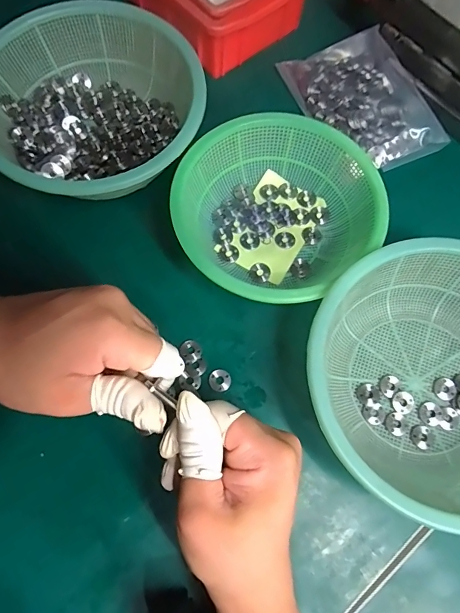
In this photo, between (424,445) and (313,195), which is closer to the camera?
(424,445)

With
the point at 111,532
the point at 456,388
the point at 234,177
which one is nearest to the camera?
the point at 111,532

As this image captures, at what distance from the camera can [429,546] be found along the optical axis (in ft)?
0.918

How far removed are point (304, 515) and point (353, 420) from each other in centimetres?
7.9

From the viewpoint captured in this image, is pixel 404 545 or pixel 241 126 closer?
pixel 404 545

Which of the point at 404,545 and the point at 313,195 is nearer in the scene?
the point at 404,545

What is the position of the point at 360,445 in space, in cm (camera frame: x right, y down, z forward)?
(9.7, 10.3, 29.6)

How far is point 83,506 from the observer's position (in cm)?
28.3

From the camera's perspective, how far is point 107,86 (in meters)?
0.396

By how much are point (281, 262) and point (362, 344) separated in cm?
9.5

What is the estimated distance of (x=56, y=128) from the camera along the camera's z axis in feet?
1.213

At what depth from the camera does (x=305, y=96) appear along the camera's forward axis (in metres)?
0.401

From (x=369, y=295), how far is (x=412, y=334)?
52mm

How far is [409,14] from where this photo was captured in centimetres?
38.9

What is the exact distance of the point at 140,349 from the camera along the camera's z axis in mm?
224

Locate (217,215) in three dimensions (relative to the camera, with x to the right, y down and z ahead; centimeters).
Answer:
(-1.1, -8.0, 35.6)

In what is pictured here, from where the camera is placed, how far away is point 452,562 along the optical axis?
27.4 centimetres

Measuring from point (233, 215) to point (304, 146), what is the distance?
85 millimetres

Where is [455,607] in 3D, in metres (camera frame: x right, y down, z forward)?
(0.155, 0.207, 0.272)

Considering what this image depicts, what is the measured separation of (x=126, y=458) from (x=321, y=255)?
22.9cm

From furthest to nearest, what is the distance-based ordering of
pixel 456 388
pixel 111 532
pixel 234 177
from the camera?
1. pixel 234 177
2. pixel 456 388
3. pixel 111 532

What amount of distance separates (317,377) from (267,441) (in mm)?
61

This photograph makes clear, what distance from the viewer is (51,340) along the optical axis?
0.207 metres
